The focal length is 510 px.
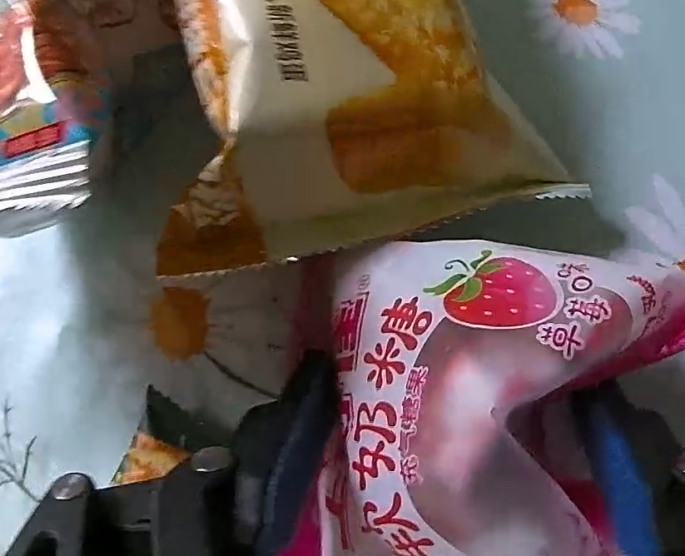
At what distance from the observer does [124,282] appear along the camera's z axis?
0.487 ft

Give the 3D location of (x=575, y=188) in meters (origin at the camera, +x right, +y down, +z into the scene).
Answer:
(0.056, -0.022, 0.114)

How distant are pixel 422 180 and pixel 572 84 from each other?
0.07 m

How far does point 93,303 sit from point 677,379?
172mm

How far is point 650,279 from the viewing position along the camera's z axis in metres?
0.08

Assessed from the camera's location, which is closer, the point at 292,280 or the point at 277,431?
the point at 277,431

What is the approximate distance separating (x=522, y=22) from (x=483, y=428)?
0.13m

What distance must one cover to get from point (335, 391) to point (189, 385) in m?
0.05

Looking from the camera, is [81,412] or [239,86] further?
[81,412]

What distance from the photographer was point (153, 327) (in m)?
0.14

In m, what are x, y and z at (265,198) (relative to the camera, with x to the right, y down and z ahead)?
(-0.016, -0.016, 0.104)

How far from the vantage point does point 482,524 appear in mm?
83

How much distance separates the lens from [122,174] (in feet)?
0.51

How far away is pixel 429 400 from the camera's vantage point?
0.291 feet

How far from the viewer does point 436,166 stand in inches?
4.18

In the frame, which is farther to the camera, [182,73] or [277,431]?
[182,73]

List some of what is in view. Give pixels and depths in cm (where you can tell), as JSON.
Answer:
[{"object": "cream cake pack", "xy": [364, 73], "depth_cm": 9.7}, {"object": "pink strawberry candy bag", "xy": [458, 388], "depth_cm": 8.6}, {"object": "small green packet", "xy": [150, 474]}]

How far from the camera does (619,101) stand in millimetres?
130
